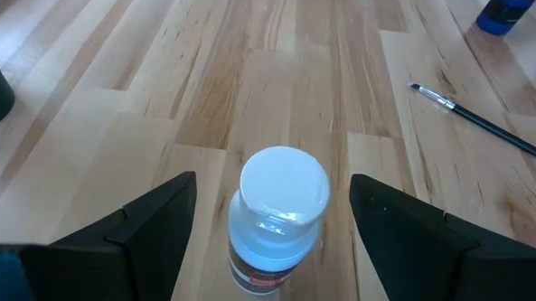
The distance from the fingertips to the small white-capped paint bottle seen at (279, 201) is 0.025 meters.
